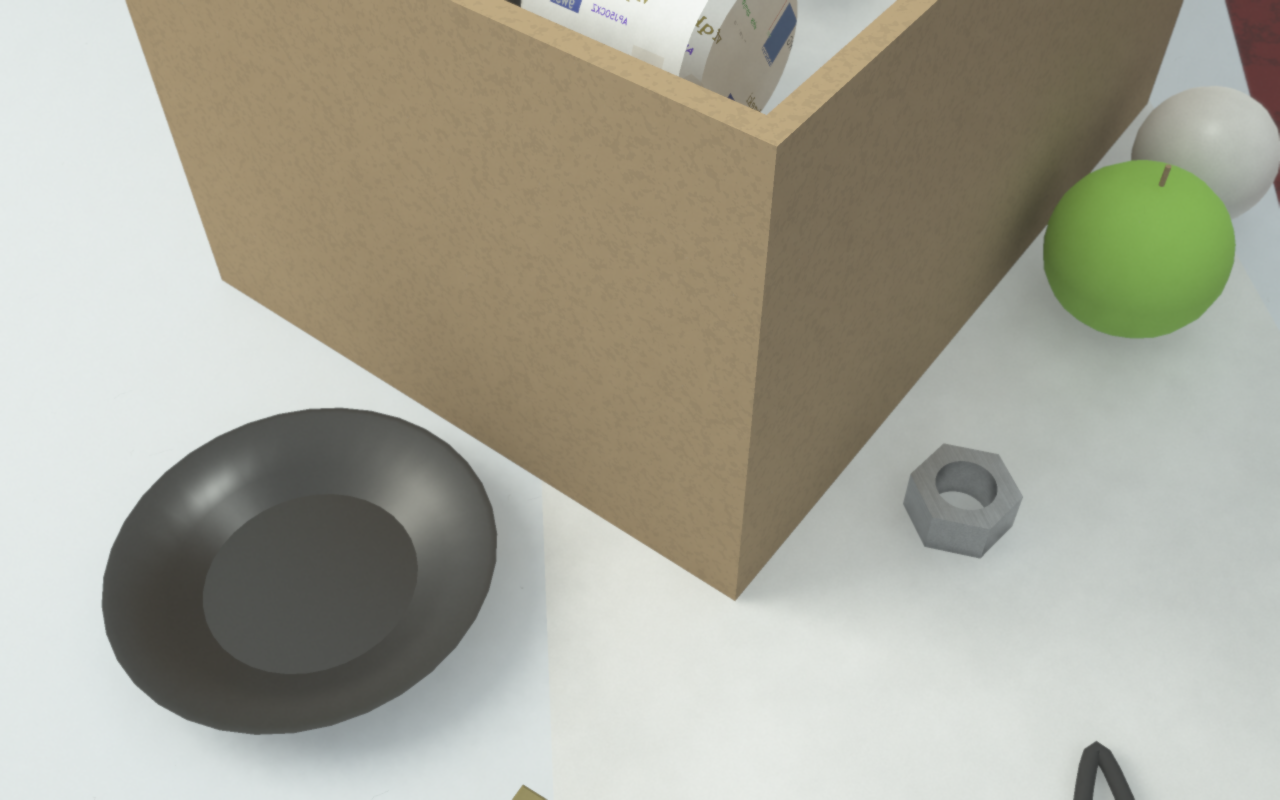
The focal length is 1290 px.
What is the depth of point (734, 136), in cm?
34.3
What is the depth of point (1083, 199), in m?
0.560
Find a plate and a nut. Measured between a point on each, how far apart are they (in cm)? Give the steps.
Plate: pixel (299, 571), depth ≈ 50.8 cm
Nut: pixel (971, 481), depth ≈ 52.8 cm
Difference across the image ≈ 27.2 cm
Depth difference = 52.8 − 50.8 = 2.0 cm
Distance = √(difference across the image² + depth difference²) = √(27.2² + 2.0²) = 27.3 cm
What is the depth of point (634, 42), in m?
0.460
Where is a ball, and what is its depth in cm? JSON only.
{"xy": [1215, 142], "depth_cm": 59.4}
